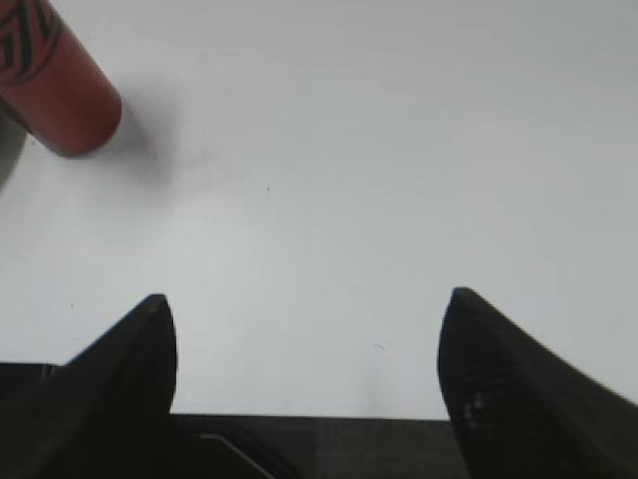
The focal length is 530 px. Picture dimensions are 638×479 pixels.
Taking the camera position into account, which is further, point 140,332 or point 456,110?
point 456,110

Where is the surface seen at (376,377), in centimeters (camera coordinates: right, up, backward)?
(3.1, -7.5, -29.3)

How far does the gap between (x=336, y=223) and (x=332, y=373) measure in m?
0.09

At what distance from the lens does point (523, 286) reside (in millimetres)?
301

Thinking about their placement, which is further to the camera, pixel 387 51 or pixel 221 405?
pixel 387 51

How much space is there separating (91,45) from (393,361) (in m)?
0.27

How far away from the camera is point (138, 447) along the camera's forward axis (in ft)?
0.33

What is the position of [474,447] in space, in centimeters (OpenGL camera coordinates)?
(3.0, -4.0, -10.5)

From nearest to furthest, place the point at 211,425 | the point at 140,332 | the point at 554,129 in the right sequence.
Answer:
1. the point at 140,332
2. the point at 211,425
3. the point at 554,129

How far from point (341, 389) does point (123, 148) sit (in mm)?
192

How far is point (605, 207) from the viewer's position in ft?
1.02

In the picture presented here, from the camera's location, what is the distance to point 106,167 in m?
0.32

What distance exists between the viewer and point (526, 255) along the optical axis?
305 mm

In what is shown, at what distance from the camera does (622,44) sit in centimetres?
33.1

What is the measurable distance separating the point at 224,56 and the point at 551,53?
0.667 ft

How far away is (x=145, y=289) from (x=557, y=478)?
10.57 inches

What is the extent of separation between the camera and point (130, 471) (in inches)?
3.79

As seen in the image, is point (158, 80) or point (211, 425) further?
point (158, 80)

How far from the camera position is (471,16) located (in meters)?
0.34

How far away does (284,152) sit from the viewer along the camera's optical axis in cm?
32.2

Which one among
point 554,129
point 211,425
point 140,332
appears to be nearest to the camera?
point 140,332

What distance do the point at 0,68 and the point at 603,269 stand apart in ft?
1.07

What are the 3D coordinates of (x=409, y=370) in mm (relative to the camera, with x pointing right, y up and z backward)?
(49, -71, -293)
